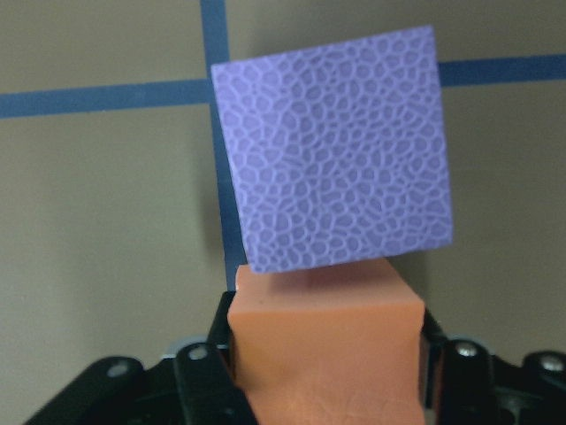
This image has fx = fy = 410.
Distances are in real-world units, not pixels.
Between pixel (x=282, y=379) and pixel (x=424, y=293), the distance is 88 millimetres.
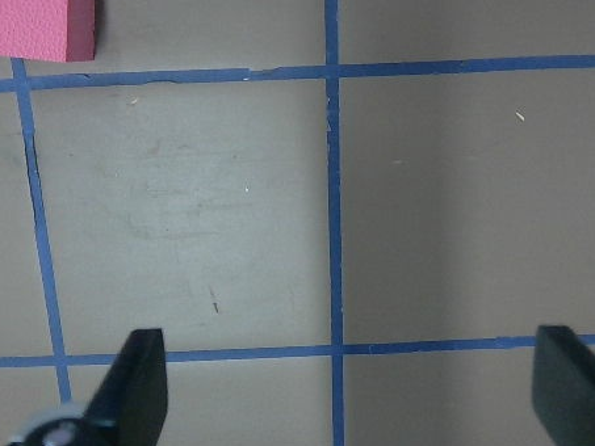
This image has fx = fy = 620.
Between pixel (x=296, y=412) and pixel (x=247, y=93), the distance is 289 millimetres.
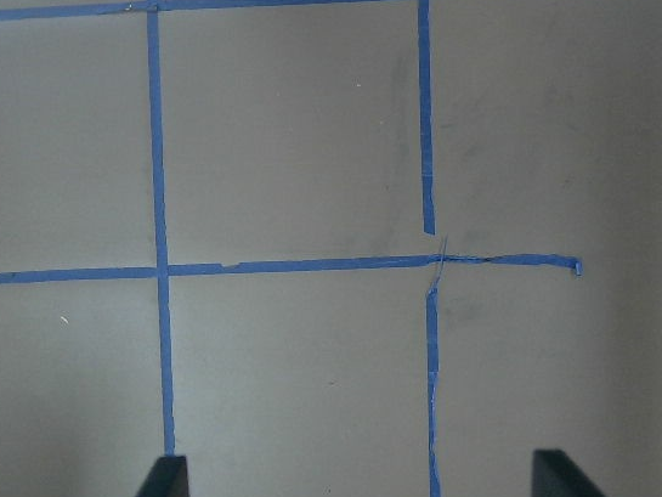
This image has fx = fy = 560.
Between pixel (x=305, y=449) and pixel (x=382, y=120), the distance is 304 millimetres.
